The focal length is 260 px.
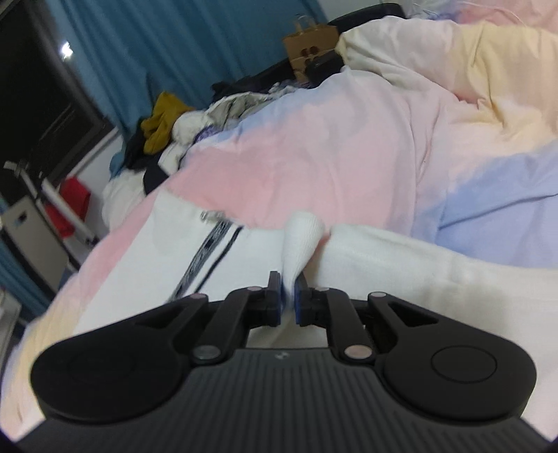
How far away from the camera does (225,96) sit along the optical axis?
1057mm

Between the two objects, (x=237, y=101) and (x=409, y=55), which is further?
(x=237, y=101)

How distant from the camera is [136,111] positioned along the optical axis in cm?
107.7

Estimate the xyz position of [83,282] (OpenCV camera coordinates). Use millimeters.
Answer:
(-335, 108, 327)

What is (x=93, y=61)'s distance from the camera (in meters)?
0.852

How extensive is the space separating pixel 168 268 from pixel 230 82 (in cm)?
137.3

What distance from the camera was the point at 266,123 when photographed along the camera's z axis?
1.186 ft

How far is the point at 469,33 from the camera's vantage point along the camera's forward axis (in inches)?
8.41

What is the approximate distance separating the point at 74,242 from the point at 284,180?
133.3cm

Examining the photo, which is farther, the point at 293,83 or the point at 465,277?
the point at 293,83

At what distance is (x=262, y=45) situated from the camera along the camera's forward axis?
4.341 feet

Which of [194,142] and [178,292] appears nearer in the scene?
[178,292]

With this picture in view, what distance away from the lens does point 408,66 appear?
329mm

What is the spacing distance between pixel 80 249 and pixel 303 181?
4.446 ft

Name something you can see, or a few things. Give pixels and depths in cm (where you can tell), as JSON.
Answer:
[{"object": "brown paper bag", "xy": [307, 48], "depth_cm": 117.1}, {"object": "white garment", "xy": [383, 258]}]

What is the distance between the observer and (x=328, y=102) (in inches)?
12.49

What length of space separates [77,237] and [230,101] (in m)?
1.029

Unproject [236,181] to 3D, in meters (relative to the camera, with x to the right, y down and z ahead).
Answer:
(-0.056, -0.042, 0.299)
